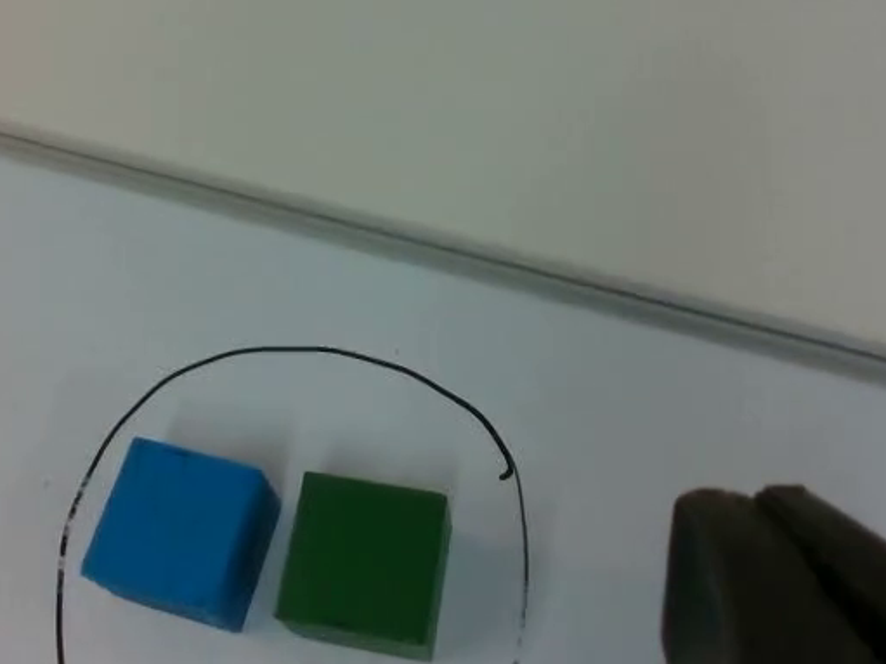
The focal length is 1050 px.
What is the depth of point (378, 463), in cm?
41.0
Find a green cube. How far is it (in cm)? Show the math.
Location: (370, 541)
Edge pixels: (291, 552), (443, 578)
Span in pixels = √((443 - 291)² + (578 - 552)²) = 154 px
Real span ≈ 5.0 cm
Depth = focal length × real span / span in pixels = 1050 × 5.0 / 154 = 34.1 cm
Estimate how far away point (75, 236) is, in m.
0.474
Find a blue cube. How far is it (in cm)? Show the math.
Location: (184, 529)
Edge pixels: (107, 506), (263, 557)
Span in pixels = √((263 - 107)² + (557 - 506)²) = 164 px
Real span ≈ 6.1 cm
Depth = focal length × real span / span in pixels = 1050 × 6.1 / 164 = 39.1 cm
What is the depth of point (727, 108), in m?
0.459
